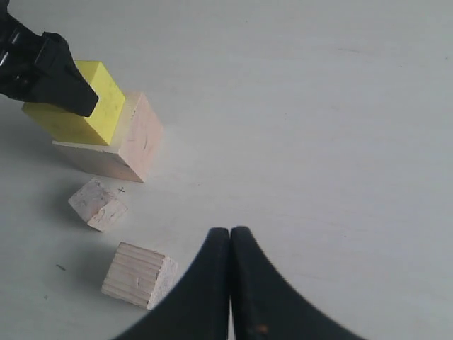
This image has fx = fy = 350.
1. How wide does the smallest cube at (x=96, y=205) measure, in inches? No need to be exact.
I'd estimate 2 inches.
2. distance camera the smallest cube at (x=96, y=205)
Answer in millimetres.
That's 379 millimetres.
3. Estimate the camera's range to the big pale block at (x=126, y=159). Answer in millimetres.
About 376 millimetres.
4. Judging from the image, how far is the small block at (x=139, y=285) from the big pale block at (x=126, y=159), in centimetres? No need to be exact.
About 13 centimetres apart.
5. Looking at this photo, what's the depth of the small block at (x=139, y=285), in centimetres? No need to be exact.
Roughly 33 centimetres from the viewpoint.
